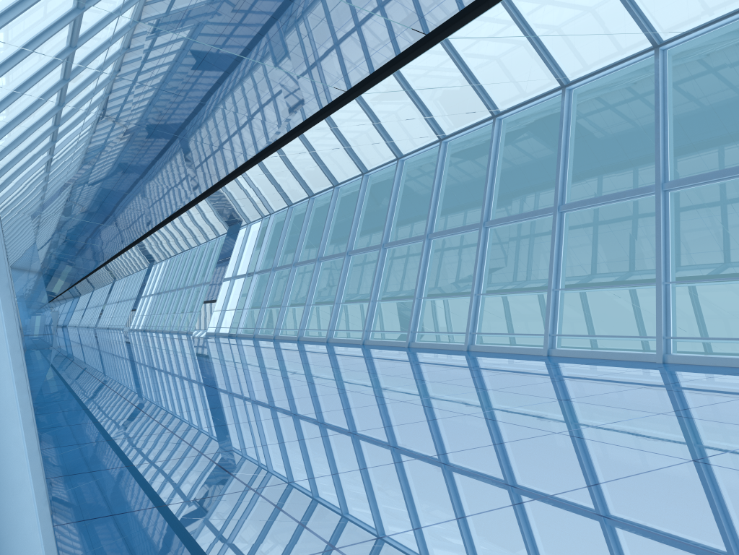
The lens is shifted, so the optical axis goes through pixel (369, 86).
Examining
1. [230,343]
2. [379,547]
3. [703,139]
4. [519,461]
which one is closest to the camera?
[379,547]

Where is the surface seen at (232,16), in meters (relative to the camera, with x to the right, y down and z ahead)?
(-1.52, -0.78, 6.79)

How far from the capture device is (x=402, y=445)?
3784mm

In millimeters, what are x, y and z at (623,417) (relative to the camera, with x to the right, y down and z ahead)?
(1802, 2338, 4327)

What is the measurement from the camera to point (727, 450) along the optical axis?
10.8ft

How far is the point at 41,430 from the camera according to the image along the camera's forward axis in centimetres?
492

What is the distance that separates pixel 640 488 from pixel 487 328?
4277 cm

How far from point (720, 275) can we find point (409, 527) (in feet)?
198

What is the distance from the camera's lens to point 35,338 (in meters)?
19.9

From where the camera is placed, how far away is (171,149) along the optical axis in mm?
11739

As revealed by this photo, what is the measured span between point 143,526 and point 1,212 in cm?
2147

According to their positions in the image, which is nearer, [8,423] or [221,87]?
[8,423]

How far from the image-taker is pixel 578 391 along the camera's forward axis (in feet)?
18.4

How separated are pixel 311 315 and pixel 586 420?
110ft

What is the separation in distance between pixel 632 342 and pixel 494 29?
50.7m

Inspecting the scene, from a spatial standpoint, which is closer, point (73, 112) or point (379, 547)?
point (379, 547)

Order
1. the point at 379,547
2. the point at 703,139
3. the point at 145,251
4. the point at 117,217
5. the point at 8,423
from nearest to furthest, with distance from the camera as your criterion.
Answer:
the point at 8,423
the point at 379,547
the point at 117,217
the point at 145,251
the point at 703,139

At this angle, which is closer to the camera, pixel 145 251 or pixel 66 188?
pixel 66 188

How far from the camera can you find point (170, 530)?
97.8 inches

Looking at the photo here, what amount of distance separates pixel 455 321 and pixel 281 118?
115ft

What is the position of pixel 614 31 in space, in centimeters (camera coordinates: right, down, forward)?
(323, -73, 806)

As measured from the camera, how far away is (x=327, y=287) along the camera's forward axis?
36.6 m

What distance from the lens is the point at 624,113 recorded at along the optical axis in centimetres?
5616
